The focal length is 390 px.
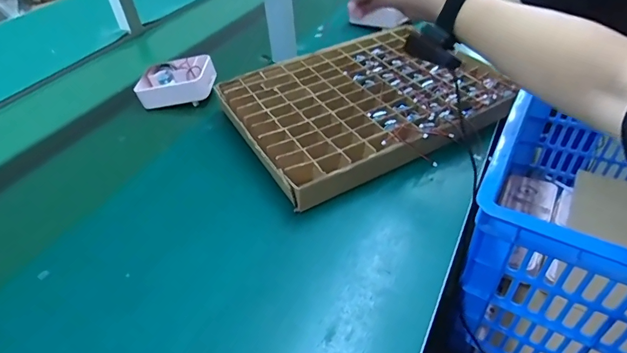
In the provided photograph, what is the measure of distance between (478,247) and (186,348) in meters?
0.368

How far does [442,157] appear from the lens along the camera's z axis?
0.546m

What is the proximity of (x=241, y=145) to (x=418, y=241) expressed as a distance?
0.984 ft

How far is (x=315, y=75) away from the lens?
66.5cm

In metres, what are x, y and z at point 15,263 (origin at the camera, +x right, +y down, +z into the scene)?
(-0.437, 0.128, 0.578)

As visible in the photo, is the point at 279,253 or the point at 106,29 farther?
the point at 106,29

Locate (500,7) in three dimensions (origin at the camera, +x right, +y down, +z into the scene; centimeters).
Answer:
(20.5, -18.4, 43.1)

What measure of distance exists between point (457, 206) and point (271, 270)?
0.266m

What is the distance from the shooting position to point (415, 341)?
379mm

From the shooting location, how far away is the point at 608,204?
0.779 meters

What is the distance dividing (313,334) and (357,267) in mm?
90

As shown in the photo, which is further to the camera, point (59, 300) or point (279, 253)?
point (59, 300)

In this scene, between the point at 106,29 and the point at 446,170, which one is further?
the point at 106,29

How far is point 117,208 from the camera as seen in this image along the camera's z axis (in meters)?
0.640

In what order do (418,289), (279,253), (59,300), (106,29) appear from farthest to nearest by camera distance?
1. (106,29)
2. (59,300)
3. (279,253)
4. (418,289)

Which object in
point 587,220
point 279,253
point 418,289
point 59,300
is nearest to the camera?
point 418,289

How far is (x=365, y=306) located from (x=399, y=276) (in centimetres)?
5.4

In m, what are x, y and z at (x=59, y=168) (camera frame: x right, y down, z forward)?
(-0.413, -0.014, 0.639)

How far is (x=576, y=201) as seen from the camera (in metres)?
0.798

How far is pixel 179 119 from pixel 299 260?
14.11 inches

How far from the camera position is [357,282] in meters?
0.426

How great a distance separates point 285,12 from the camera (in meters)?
0.749

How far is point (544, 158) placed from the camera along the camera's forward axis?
2.694ft
